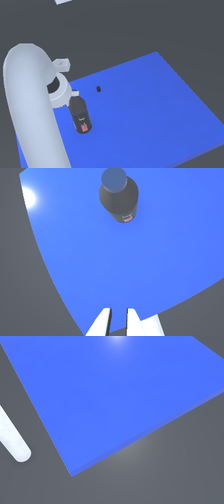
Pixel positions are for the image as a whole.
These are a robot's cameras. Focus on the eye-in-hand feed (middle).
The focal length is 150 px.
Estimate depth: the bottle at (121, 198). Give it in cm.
About 19.6 centimetres.

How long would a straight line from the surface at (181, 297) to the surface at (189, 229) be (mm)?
About 178 millimetres.

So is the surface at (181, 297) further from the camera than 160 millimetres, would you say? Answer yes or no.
Yes.

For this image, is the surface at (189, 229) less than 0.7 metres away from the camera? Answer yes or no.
Yes.

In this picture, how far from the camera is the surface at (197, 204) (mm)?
About 331 millimetres.

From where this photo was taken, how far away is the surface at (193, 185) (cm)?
About 32.8 centimetres.

